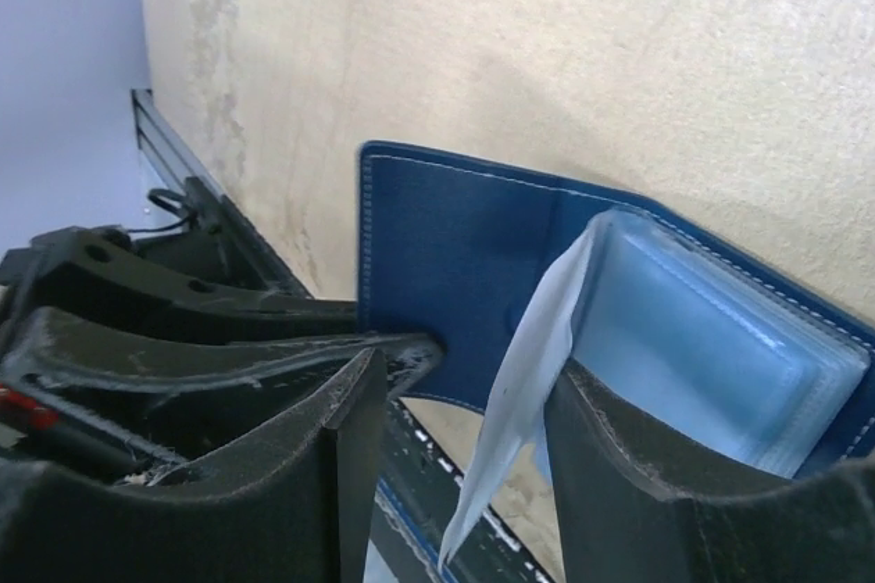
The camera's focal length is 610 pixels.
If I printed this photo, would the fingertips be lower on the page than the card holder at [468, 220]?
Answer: Yes.
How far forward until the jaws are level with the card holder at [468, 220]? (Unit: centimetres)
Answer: 4.8 cm.
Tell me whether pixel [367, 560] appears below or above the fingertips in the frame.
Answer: Below.
